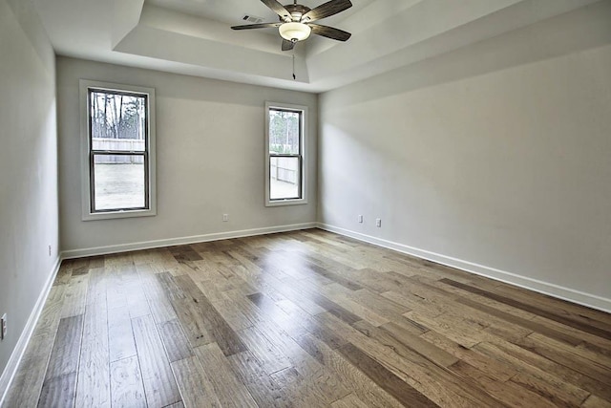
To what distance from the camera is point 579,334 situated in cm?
255

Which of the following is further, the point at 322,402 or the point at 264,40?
the point at 264,40

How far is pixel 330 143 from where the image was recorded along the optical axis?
6242mm

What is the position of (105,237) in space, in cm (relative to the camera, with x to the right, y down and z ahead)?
(-275, 46, 469)

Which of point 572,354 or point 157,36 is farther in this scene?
point 157,36

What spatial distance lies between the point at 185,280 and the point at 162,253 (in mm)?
1266

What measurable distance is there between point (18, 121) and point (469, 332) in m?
3.56

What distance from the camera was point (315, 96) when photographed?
648 cm

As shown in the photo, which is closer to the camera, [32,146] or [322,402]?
[322,402]

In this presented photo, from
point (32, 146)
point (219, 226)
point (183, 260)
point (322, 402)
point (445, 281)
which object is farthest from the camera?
point (219, 226)

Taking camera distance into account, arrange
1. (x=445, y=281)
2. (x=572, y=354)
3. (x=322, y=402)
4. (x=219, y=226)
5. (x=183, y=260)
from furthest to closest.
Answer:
(x=219, y=226) → (x=183, y=260) → (x=445, y=281) → (x=572, y=354) → (x=322, y=402)

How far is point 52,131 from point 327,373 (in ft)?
13.1

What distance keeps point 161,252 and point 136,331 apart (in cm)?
235

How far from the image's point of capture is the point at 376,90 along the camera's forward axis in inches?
204

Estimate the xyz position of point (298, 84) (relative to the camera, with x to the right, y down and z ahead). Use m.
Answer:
(-0.12, -1.99, 5.70)

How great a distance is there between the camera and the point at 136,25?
3725 millimetres

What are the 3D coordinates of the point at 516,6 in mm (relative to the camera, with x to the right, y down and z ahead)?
(1814, -1703, 2943)

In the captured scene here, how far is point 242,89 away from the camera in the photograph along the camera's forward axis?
561cm

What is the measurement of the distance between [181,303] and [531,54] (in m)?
4.09

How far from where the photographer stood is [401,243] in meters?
4.94

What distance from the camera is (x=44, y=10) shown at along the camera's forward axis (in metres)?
2.92

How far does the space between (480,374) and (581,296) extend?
1.80 m

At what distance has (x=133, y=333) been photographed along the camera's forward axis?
8.31 ft
